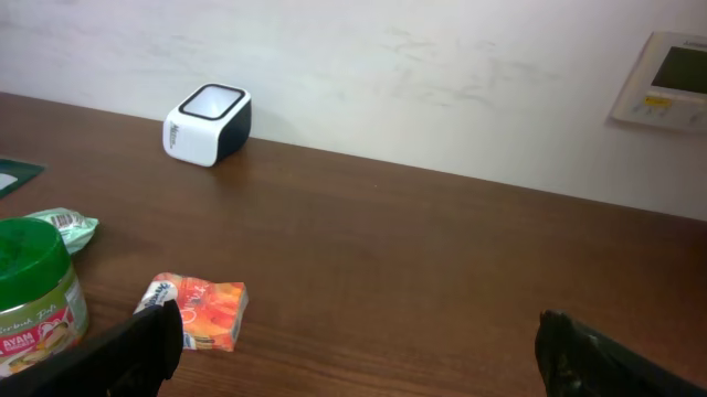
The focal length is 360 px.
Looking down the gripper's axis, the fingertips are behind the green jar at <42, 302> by 10 cm.
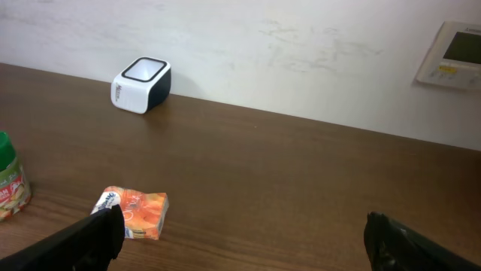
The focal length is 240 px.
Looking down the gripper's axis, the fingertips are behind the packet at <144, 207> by 14 cm.
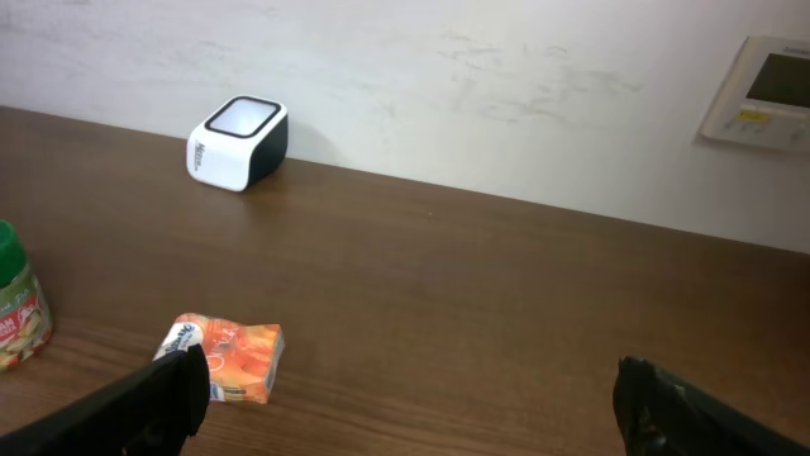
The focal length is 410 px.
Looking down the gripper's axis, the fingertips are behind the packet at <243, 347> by 14 cm.
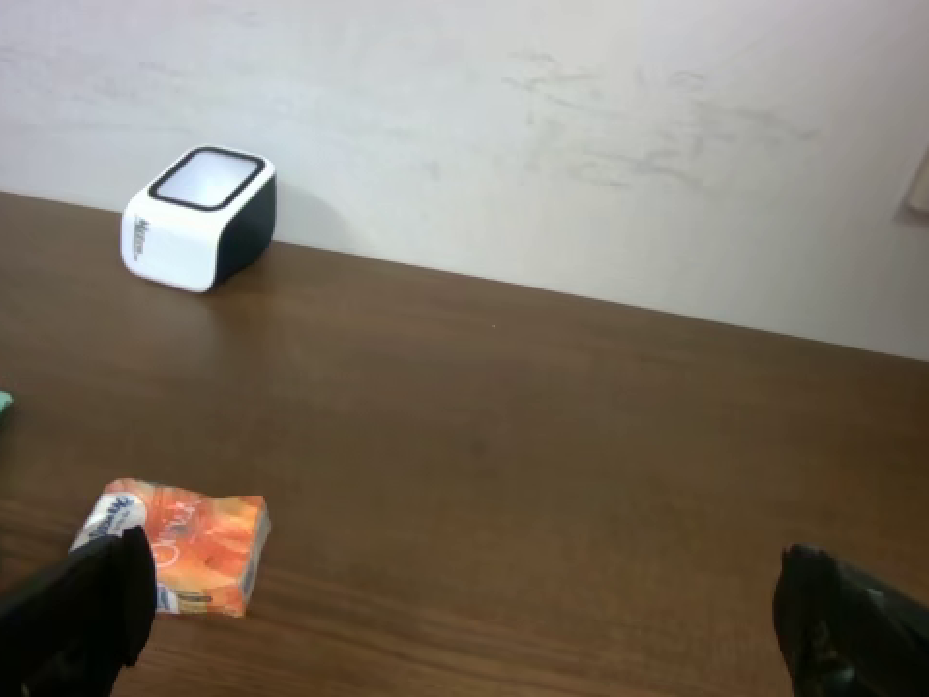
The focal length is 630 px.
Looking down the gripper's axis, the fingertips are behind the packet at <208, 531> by 14 cm.
